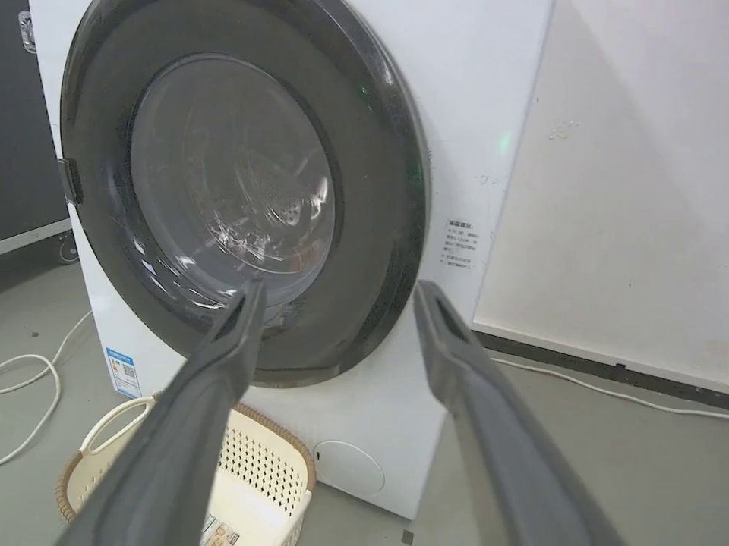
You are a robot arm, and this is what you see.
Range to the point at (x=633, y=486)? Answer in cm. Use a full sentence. The point at (x=633, y=486) is at a depth of 70 centimeters.
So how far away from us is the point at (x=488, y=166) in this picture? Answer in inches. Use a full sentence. The distance between the lens and the point at (x=488, y=166) is 13 inches.
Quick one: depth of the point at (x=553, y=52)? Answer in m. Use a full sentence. From the viewpoint of this photo, the point at (x=553, y=52) is 0.72 meters away.
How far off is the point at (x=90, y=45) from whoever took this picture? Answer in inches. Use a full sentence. From the lens, the point at (x=90, y=45) is about 15 inches away.
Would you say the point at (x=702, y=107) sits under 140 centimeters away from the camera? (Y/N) Y
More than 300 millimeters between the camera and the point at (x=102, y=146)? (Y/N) Y
